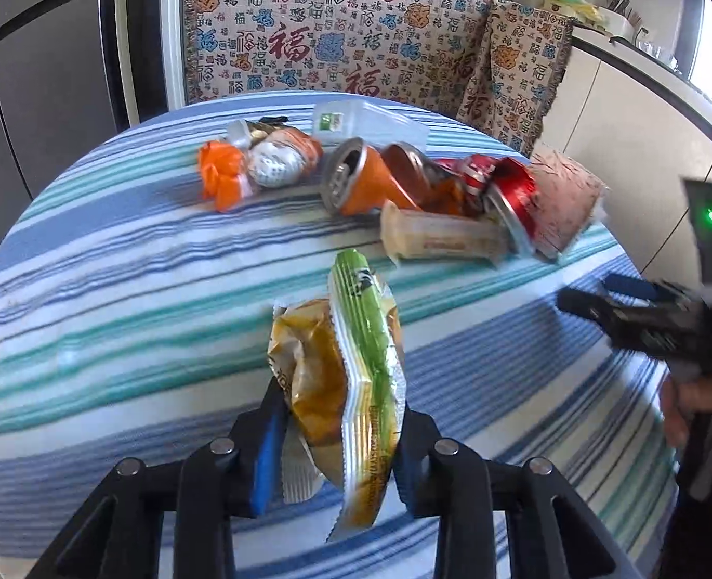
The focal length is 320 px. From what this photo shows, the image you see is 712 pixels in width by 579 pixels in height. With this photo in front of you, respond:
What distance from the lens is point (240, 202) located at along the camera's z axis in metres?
0.207

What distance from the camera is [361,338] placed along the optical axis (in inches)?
3.49

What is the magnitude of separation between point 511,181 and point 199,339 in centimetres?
19.7

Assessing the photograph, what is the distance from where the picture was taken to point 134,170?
221 mm

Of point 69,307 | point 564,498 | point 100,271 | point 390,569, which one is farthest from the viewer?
point 100,271

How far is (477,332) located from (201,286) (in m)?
0.155

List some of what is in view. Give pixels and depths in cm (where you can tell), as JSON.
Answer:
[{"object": "clear plastic tube", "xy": [443, 240]}, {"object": "grey fridge", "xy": [17, 71]}, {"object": "striped tablecloth", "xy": [130, 305], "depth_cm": 14.2}, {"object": "patterned cover", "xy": [339, 28], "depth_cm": 68.3}, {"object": "orange can", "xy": [357, 183], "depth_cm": 17.9}, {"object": "white counter", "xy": [640, 112]}]

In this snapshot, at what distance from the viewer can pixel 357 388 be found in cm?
8.3

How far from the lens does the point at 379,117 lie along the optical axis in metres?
0.211

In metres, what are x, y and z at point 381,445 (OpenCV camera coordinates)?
(0.008, 0.043, 0.080)

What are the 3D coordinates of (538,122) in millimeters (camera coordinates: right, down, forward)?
(583, -523, 782)

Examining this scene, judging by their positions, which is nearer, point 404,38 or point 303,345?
point 303,345

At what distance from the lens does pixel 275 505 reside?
0.098 m

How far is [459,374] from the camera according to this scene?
0.495ft

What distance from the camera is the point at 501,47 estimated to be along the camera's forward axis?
74.1 centimetres

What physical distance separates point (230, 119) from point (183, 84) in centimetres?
61.0

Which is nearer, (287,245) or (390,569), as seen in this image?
(390,569)

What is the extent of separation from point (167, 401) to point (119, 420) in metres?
0.027
